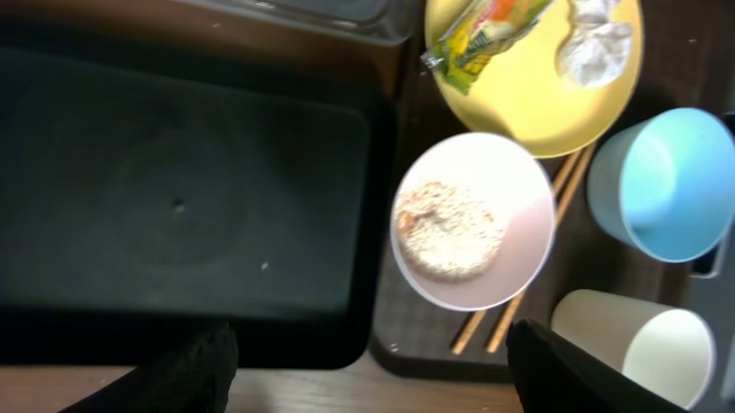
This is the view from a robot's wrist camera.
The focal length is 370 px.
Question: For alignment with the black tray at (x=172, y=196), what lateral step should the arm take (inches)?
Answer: The lateral shift required before the jaws line up with the black tray at (x=172, y=196) is 5 in left.

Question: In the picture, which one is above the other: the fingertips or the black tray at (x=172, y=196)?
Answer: The black tray at (x=172, y=196) appears above the fingertips in the picture.

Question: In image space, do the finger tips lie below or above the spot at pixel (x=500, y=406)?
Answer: In the image, the finger tips are above the spot at pixel (x=500, y=406).

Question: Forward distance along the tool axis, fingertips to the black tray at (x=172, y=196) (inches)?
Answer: The forward offset of the black tray at (x=172, y=196) from the gripper's fingertips along the approach axis is 6 in.

